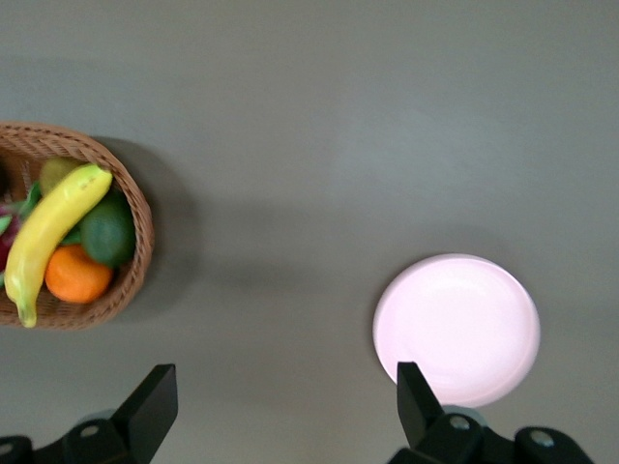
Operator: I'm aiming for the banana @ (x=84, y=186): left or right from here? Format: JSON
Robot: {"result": "left"}
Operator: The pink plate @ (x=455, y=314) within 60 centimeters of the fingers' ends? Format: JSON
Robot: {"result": true}
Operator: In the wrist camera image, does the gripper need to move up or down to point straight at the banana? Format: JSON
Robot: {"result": "up"}
